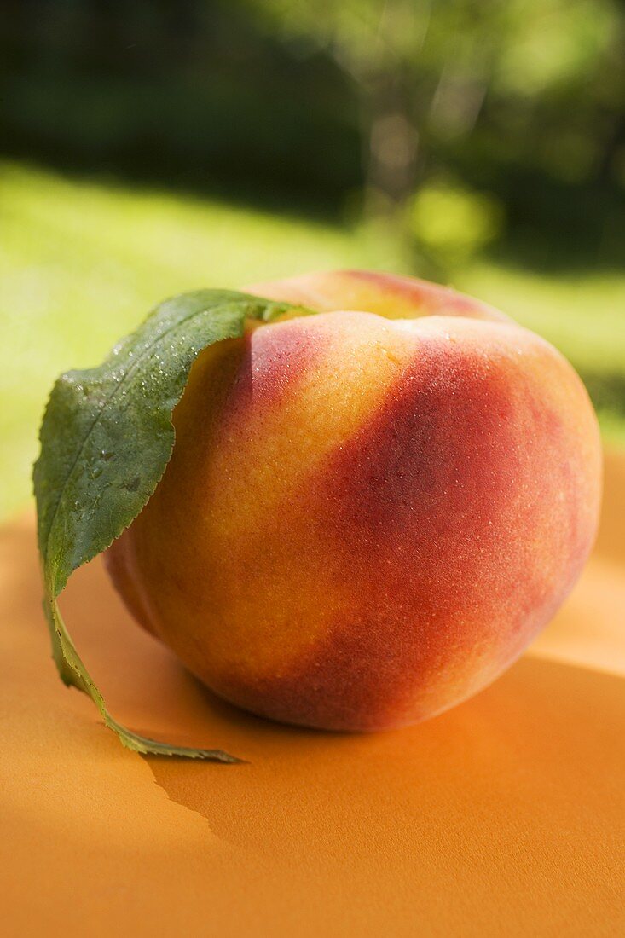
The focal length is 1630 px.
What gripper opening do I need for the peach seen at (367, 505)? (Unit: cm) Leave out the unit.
7.4
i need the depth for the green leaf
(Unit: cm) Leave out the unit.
24.4
